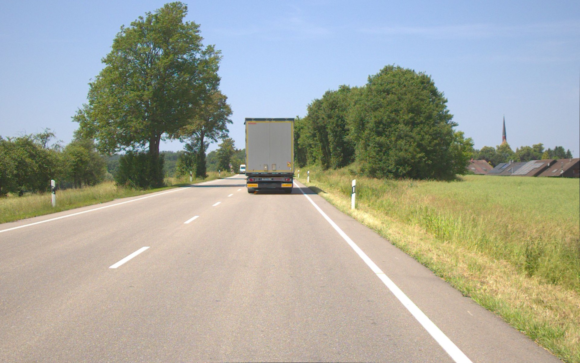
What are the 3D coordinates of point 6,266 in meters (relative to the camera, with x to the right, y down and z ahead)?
(-4.21, 1.31, 15.45)

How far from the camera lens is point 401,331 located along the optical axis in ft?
31.7

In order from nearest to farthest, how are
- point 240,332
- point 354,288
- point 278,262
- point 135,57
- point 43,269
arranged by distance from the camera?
point 240,332 < point 354,288 < point 43,269 < point 278,262 < point 135,57

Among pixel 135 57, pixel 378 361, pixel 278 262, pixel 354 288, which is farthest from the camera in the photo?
pixel 135 57

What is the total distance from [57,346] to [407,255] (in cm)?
998

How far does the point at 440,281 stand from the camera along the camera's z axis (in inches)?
546

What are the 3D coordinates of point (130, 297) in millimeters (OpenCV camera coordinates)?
(-1805, 1365, 11896)

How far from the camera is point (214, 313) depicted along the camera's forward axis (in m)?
10.7

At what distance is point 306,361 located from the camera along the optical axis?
8.16 meters

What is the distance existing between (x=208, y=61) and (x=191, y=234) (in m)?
53.8

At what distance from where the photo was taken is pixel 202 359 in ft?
26.9

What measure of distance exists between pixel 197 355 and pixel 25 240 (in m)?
13.1

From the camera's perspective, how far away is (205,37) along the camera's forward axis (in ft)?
258

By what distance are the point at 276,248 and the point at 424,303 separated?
25.3 feet

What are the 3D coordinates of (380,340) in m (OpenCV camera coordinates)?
(0.82, 1.42, 9.14)

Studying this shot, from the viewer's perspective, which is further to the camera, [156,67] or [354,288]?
[156,67]

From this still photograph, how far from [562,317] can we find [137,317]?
459 centimetres

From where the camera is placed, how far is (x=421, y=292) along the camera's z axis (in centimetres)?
1260

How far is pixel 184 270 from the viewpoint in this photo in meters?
15.0

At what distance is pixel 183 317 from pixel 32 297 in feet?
7.69

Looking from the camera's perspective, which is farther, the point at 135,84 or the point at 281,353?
the point at 135,84

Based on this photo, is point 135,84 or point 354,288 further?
point 135,84

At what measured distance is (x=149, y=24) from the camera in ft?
242
